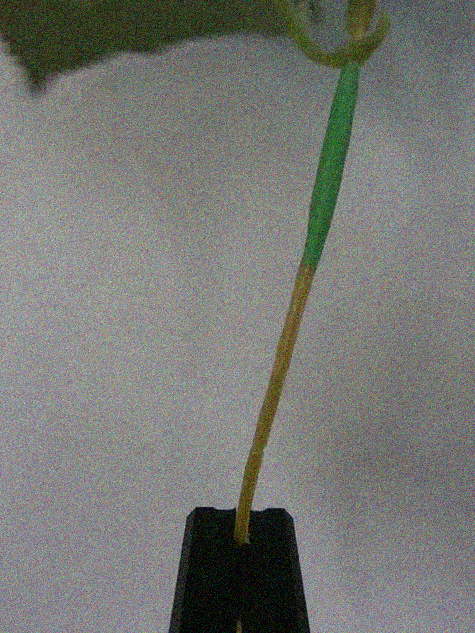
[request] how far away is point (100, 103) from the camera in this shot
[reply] 16.9 centimetres.
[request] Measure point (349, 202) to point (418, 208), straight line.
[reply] 2.6 centimetres.
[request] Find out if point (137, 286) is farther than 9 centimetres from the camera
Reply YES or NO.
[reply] YES.
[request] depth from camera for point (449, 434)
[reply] 17.6 centimetres.
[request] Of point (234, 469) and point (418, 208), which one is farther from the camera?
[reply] Point (234, 469).
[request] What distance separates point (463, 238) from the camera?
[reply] 16.3 centimetres.
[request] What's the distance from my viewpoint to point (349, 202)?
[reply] 16.5 centimetres.
